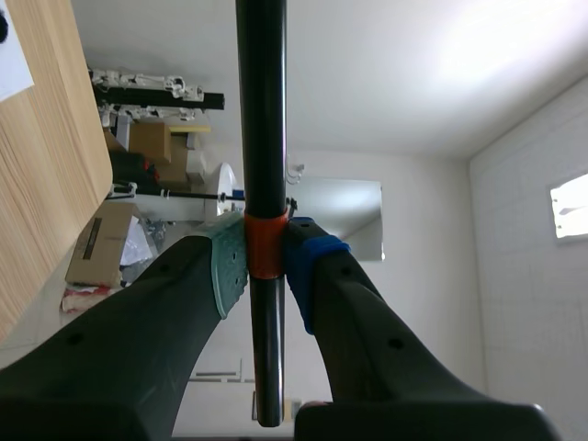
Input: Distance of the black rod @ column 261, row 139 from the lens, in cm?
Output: 10.1cm.
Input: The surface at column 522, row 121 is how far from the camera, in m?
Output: 2.243m.
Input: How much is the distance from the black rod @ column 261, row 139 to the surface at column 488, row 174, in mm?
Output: 2881mm.
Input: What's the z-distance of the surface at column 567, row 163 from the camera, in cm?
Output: 186.9cm.
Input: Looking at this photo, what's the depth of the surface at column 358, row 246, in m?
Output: 2.699m.
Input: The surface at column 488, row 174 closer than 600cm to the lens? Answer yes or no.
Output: Yes.
